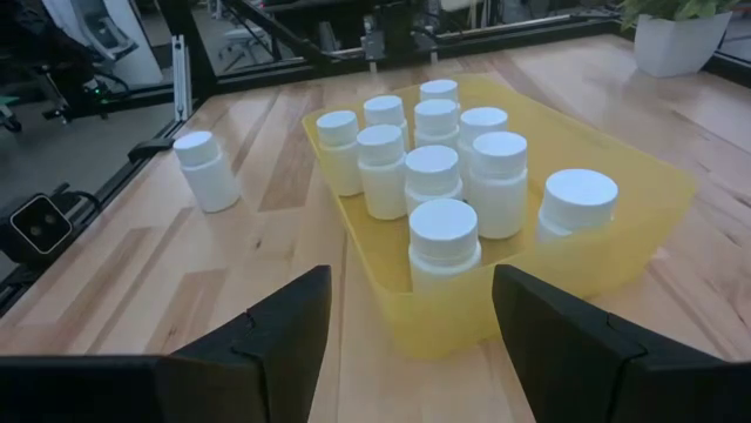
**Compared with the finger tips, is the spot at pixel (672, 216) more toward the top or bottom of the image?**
The spot at pixel (672, 216) is nearer the top of the image than the finger tips.

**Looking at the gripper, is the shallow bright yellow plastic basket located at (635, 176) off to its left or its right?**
With the gripper as reference, the shallow bright yellow plastic basket located at (635, 176) sits to the right.

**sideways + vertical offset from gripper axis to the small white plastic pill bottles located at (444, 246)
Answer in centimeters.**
In gripper coordinates, pointing the fingers straight at the small white plastic pill bottles located at (444, 246) calls for a shift of 2.2 cm right and 2.6 cm down.

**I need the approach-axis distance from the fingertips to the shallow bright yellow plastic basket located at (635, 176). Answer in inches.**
To be level with the shallow bright yellow plastic basket located at (635, 176), the gripper must still advance 5.3 in.

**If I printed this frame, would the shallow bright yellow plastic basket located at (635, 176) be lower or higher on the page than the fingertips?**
The shallow bright yellow plastic basket located at (635, 176) is higher in the frame.

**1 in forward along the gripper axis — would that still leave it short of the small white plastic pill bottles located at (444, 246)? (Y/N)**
Y

